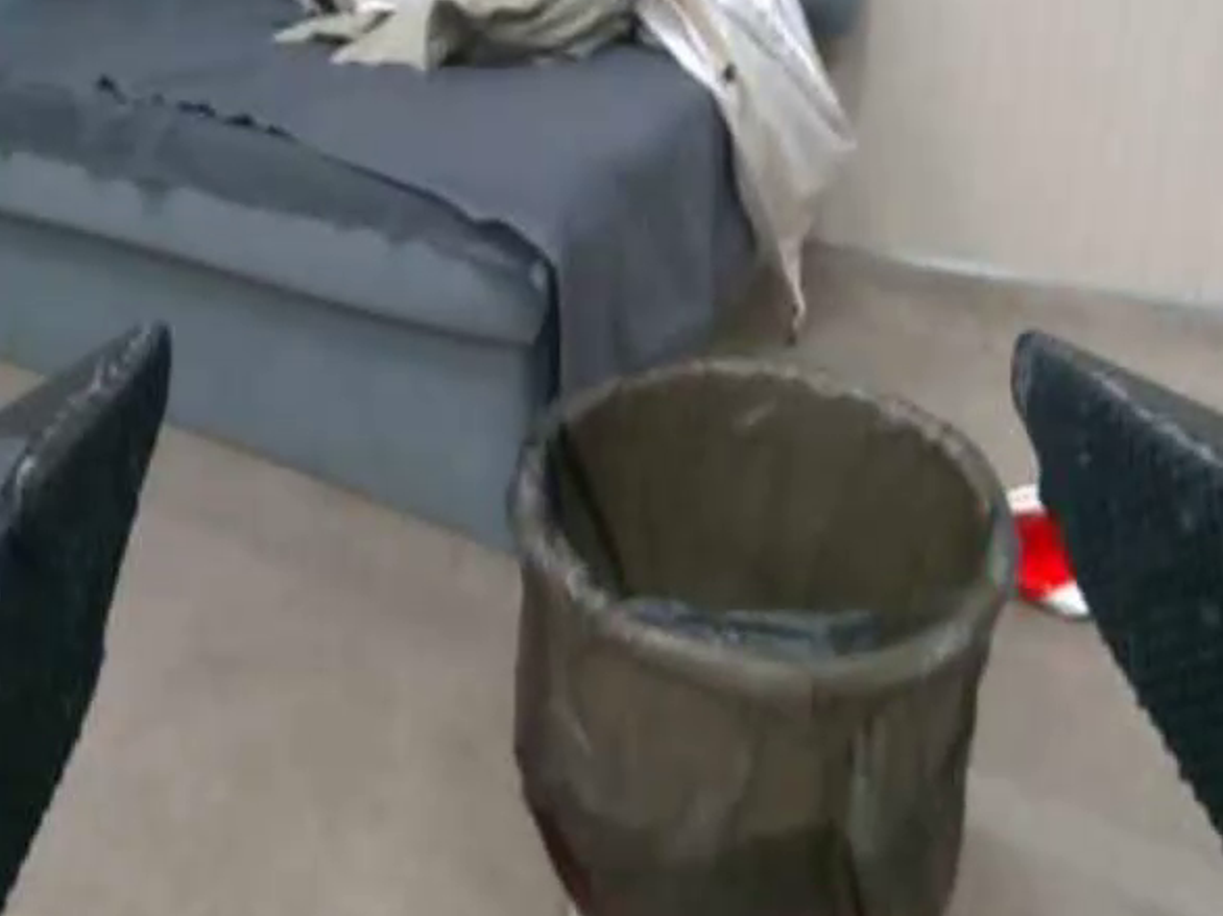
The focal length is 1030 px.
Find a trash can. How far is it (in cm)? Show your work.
Pixel: (752, 662)
Edge pixels: (521, 625), (975, 708)
Size in pixels = sqrt((975 - 521)**2 + (708 - 625)**2) = 462 px
Real size ~ 21.1 cm
Distance from the camera = focal length * real size / size in pixels = 1030 * 21.1 / 462 = 47.0 cm
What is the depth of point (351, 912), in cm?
65.7
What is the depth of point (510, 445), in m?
0.91
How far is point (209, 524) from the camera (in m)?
1.02
